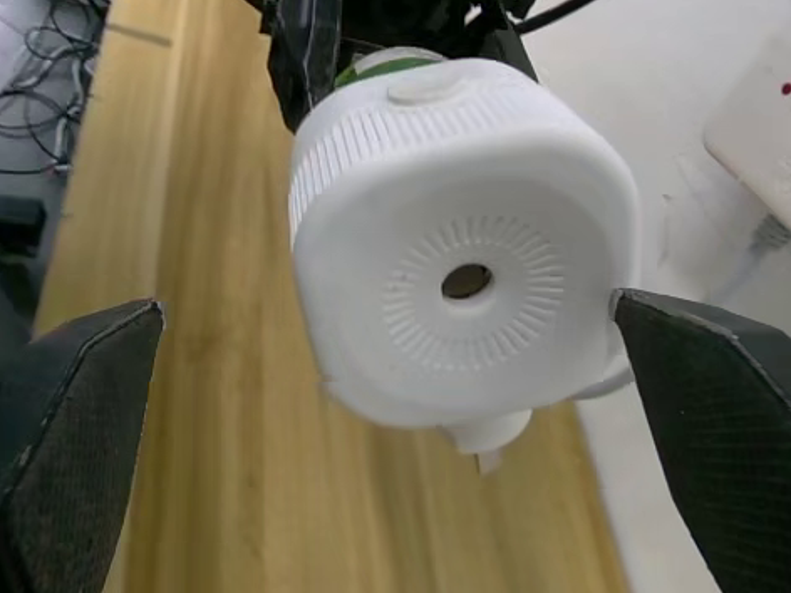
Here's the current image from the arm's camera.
Looking through the camera, the white mosquito repellent heater at (466,218) is about 0.109 m away.
To fit around the white mosquito repellent heater at (466,218), the fingers should spread 0.062 m.
